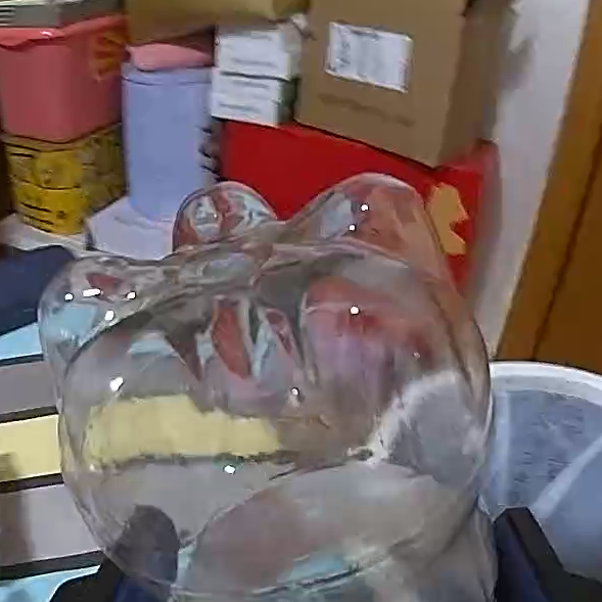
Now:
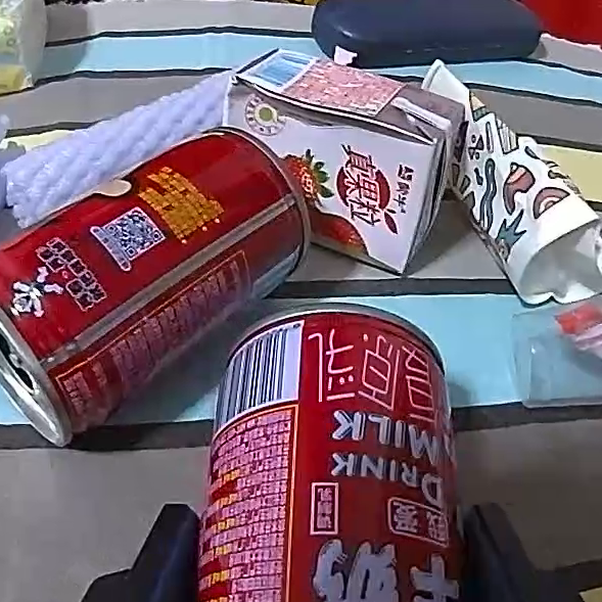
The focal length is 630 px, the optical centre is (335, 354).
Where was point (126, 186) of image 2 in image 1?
out of view
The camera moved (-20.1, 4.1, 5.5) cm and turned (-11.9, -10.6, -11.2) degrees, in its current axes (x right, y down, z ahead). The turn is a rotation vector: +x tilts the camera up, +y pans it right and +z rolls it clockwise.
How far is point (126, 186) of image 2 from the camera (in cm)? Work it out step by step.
Match in image 1: out of view, so can't triangulate
Depth ~ 14.0 cm
